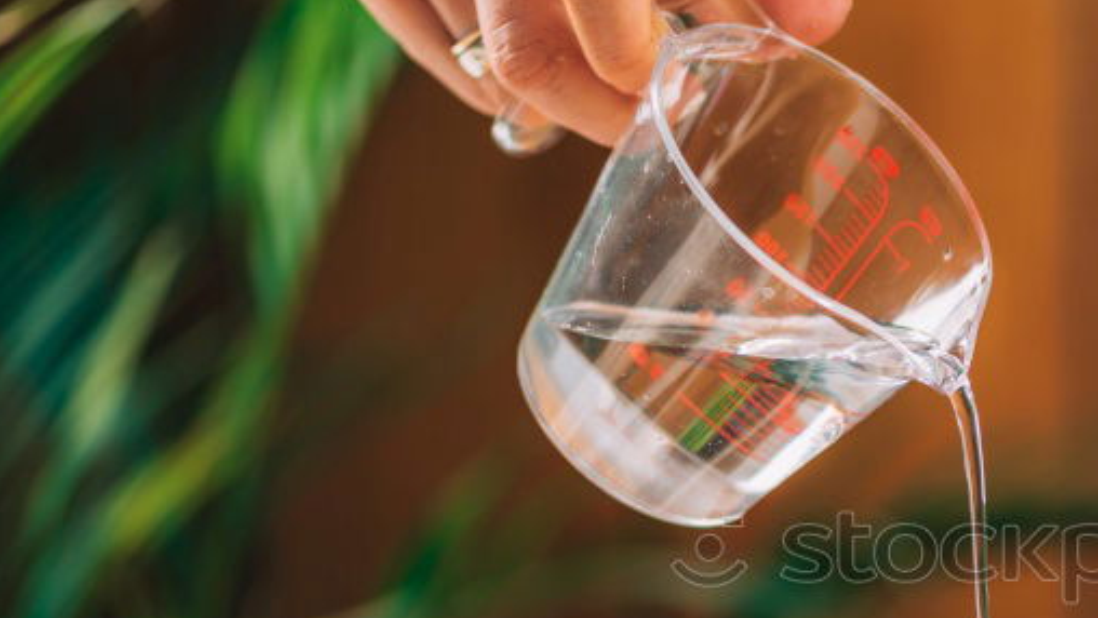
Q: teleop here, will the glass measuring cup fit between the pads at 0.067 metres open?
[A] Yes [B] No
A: B
